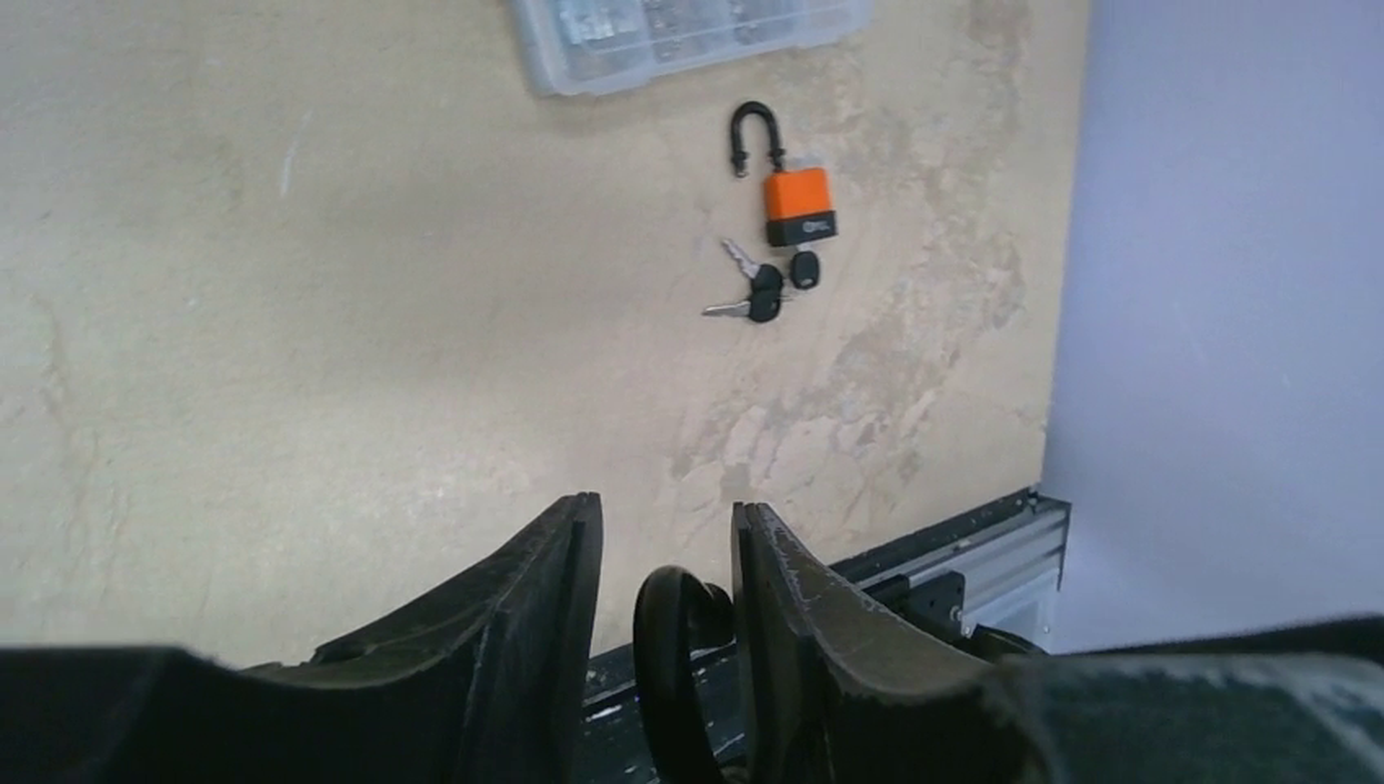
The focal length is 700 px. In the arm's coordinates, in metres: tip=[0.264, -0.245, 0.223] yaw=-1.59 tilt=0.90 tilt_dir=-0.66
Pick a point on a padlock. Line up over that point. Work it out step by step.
Padlock: pixel (800, 213)
Spot straight below the gripper: (398, 389)
Error right in the picture ≈ 0.226 m
Error up in the picture ≈ 0.089 m
Picture right, in the arm's axes = (cos(yaw), sin(yaw)) = (cos(-1.59), sin(-1.59)) = (-0.019, -1.000)
Picture up, in the arm's axes = (-sin(yaw), cos(yaw)) = (1.000, -0.019)
Move = error right × picture right + error up × picture up = 0.226 × (-0.019, -1.000) + 0.089 × (1.000, -0.019) = (0.085, -0.228) m
New position = tip + move = (0.264, -0.245) + (0.085, -0.228) = (0.349, -0.473) m
Distance to move = √(0.085² + (-0.228)²) = 0.243 m
Lined up before the move (within 0.02 m)? 0.243 ≥ 0.02, so no
